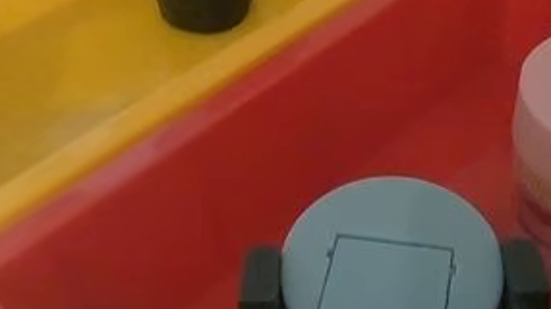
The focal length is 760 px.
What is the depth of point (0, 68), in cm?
34.6
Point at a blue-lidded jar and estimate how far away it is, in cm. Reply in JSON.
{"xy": [389, 292], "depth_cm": 16.0}
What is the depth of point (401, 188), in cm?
17.4
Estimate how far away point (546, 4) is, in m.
0.303
